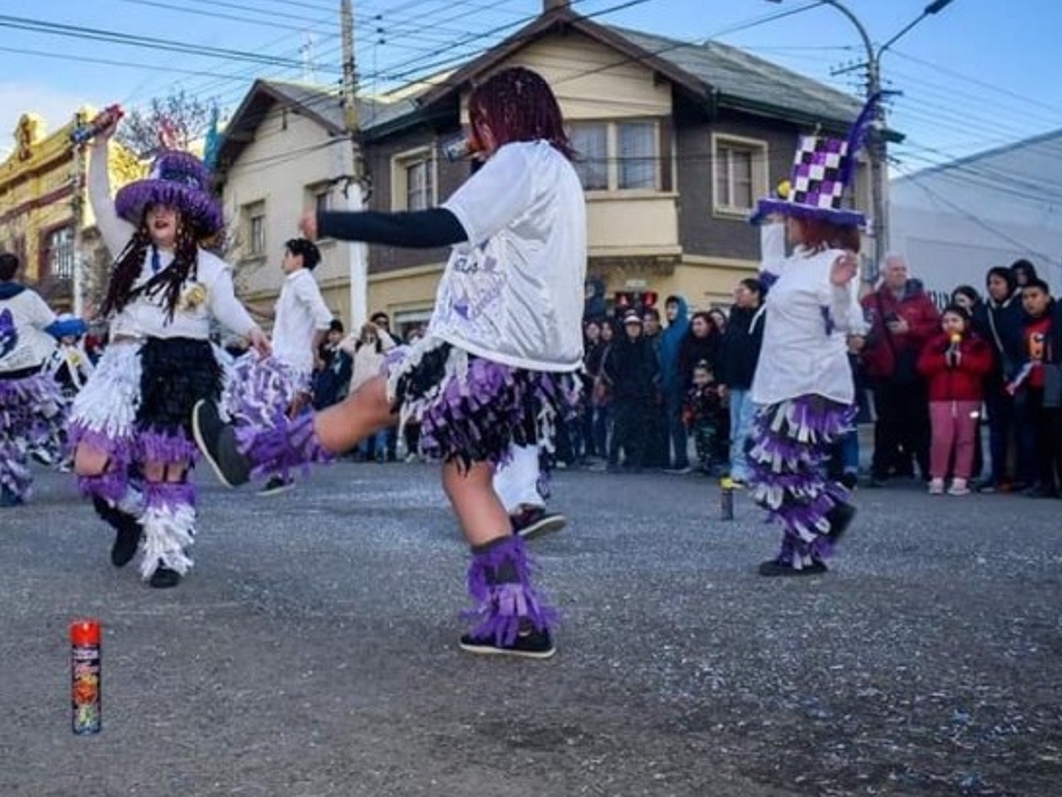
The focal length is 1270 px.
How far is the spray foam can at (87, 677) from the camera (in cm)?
335.0
